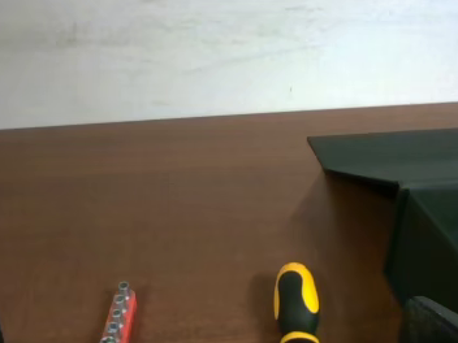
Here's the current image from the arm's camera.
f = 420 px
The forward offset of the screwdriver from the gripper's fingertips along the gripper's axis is 15 cm.
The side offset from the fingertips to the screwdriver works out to 6 cm right.
